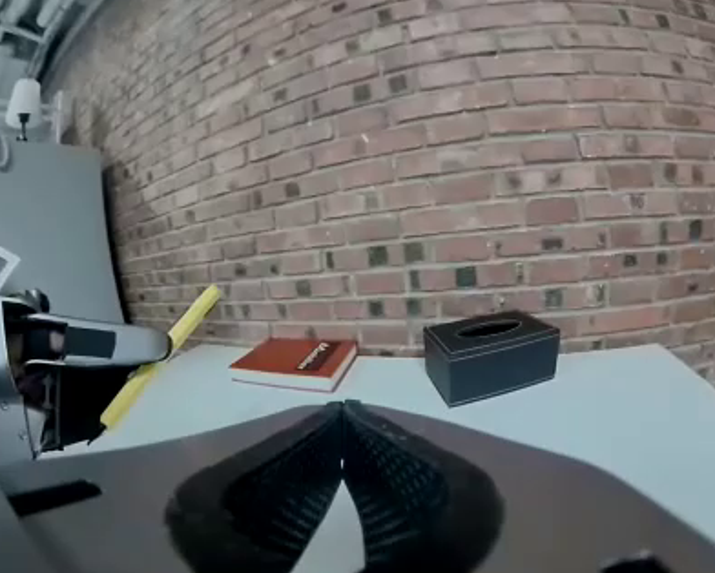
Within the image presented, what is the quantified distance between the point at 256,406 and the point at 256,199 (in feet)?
1.51

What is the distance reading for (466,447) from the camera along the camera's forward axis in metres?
0.08

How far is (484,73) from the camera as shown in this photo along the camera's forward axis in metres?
0.42

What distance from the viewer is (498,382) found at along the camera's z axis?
1.316 ft

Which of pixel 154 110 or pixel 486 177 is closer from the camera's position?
pixel 486 177

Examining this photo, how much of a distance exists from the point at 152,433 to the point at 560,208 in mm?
847

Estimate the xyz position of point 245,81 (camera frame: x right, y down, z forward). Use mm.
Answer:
(-283, -515, 557)

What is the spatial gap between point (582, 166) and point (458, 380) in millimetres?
453

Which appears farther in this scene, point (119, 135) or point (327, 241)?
point (119, 135)

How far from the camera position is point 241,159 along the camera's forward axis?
61.2cm

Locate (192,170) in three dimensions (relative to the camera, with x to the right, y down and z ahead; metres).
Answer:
(-0.468, -0.322, 0.666)

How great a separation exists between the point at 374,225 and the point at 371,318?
0.670ft

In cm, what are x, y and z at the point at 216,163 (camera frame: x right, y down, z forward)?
(-37.5, -32.2, 63.6)

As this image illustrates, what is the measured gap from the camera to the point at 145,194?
74.8 cm

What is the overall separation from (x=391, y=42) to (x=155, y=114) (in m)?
0.76

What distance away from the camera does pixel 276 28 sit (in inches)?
19.64

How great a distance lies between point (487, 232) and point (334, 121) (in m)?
0.39

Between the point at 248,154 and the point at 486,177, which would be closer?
the point at 486,177

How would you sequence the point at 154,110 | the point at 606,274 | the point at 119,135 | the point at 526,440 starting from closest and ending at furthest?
1. the point at 526,440
2. the point at 606,274
3. the point at 154,110
4. the point at 119,135

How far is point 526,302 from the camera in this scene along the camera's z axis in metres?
0.50

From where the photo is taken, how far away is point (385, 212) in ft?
1.79

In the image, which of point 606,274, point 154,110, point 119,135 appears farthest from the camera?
point 119,135

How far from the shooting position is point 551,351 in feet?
1.30
